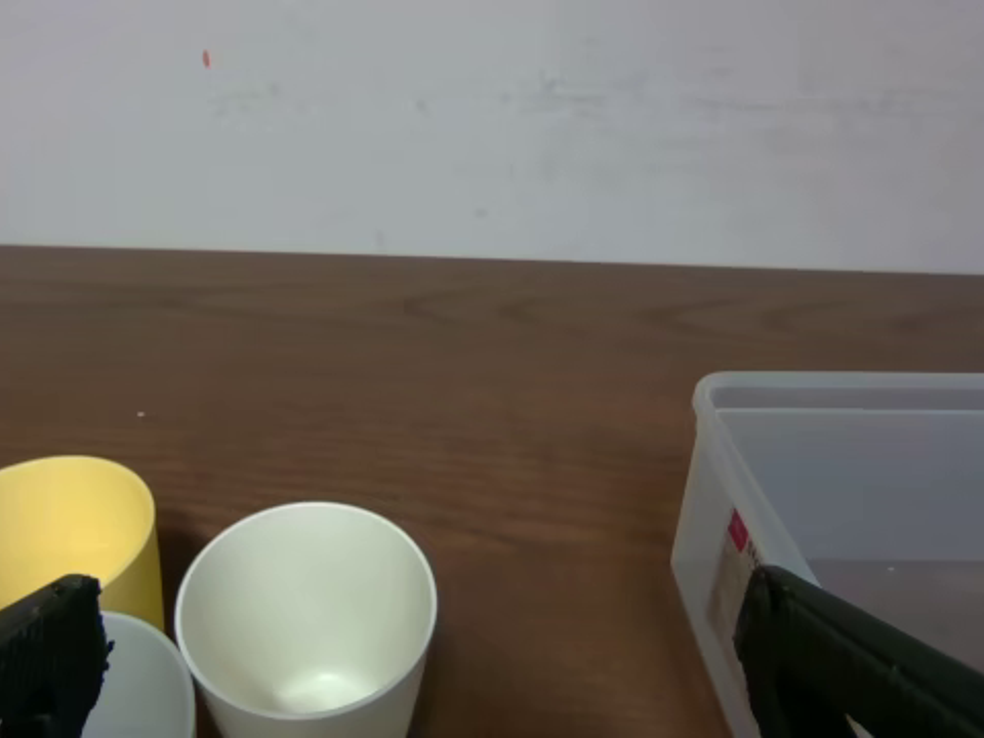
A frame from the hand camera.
the container @ (876, 478) L/R of the jaws: Right.
TCP to the yellow cup along tool axis: 12.9 centimeters.
the yellow cup side-to-side offset from the fingertips: Left 13.5 centimeters.
the container @ (876, 478) forward offset from the jaw tips along the gripper's axis: 17.0 centimeters.
